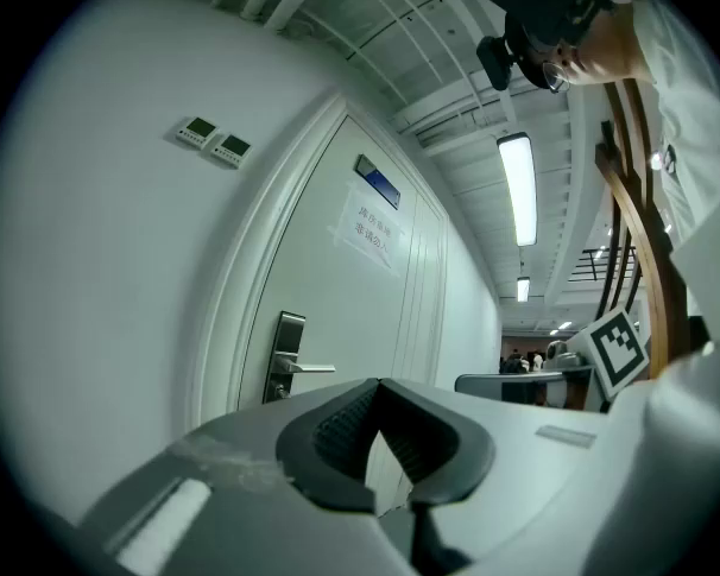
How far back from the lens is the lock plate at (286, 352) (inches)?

I'd say 17.4 inches.

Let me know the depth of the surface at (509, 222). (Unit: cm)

The depth is 146.0 centimeters.

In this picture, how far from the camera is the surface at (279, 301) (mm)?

Approximately 447 millimeters.

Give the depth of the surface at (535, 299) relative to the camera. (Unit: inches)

About 104.4 inches from the camera.

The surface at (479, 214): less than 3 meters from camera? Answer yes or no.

yes

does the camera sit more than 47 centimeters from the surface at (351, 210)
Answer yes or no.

yes

